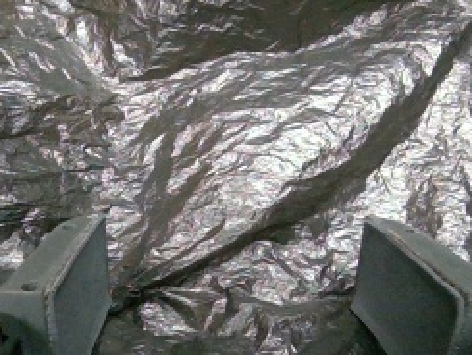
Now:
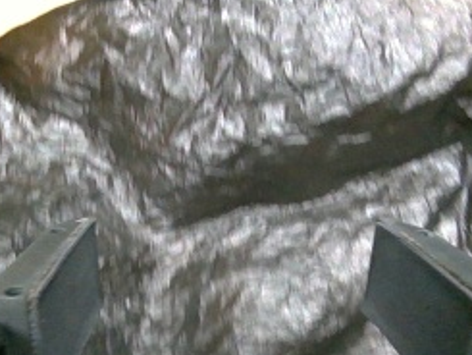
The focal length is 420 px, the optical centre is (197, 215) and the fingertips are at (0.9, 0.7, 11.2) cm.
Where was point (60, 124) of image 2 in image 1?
out of view
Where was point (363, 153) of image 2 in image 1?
out of view
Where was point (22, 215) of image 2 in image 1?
out of view
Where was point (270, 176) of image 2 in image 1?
[260, 13]
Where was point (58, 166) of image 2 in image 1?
[9, 3]
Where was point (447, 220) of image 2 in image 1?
[461, 63]
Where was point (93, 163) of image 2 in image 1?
[51, 2]
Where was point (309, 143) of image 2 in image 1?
out of view
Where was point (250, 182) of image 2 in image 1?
[235, 20]
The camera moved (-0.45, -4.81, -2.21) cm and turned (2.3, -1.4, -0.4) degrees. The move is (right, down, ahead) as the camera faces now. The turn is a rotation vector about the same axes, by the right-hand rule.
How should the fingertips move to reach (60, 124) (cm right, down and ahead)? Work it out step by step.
Match in image 1: out of view, so can't triangulate
Depth ≈ 17.3 cm
Right of the camera = (x - centre x) * depth / focal length = (60 - 197) * 17.3 / 420 = -5.6 cm
Down from the camera = (y - centre y) * depth / focal length = (124 - 215) * 17.3 / 420 = -3.7 cm
From the fingertips = (right, down, depth) - fingertips = (-5.6, -3.7, 17.3) - (0.9, 0.7, 11.2) = (-6.5, -4.4, 6.1) cm
If I closed now, would that point be between the fingertips? no
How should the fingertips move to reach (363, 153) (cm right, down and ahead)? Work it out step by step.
Match in image 1: out of view, so can't triangulate
Depth ≈ 17.1 cm
Right of the camera = (x - centre x) * depth / focal length = (363 - 197) * 17.1 / 420 = 6.8 cm
Down from the camera = (y - centre y) * depth / focal length = (153 - 215) * 17.1 / 420 = -2.5 cm
From the fingertips = (right, down, depth) - fingertips = (6.8, -2.5, 17.1) - (0.9, 0.7, 11.2) = (5.9, -3.2, 5.9) cm
If I closed now, would that point be between the fingertips? no
